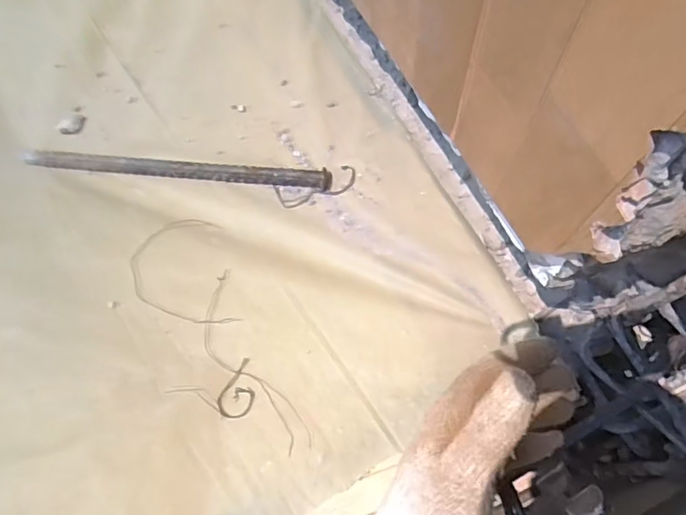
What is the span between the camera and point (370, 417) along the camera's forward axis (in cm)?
45.1

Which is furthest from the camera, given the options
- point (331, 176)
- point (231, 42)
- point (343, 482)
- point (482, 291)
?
point (231, 42)

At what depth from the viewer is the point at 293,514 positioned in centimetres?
43.2

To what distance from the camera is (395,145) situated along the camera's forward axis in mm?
550

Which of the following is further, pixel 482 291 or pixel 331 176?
pixel 331 176

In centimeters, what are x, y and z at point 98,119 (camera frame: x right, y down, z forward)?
(-27.6, -15.6, 59.9)

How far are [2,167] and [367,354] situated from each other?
0.461 metres

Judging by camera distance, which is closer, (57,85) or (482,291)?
(482,291)

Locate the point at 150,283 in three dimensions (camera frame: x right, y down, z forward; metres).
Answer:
(-0.183, 0.024, 0.507)

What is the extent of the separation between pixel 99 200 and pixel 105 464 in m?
0.257

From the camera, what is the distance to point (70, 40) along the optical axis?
0.630 m

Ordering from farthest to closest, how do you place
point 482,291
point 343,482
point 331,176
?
point 331,176 > point 482,291 > point 343,482

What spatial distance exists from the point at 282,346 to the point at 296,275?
0.224 ft

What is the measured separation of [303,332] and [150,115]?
310 millimetres

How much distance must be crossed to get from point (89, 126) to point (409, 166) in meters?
0.361

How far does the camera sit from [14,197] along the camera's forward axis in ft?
1.946

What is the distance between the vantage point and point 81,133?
23.24 inches

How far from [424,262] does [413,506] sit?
256 millimetres

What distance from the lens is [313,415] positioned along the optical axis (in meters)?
0.459

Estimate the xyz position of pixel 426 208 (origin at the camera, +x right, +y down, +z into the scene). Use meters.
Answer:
(0.082, -0.049, 0.524)

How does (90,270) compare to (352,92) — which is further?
(352,92)

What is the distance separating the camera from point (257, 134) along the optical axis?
1.886ft

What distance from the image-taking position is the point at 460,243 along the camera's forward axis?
1.661ft
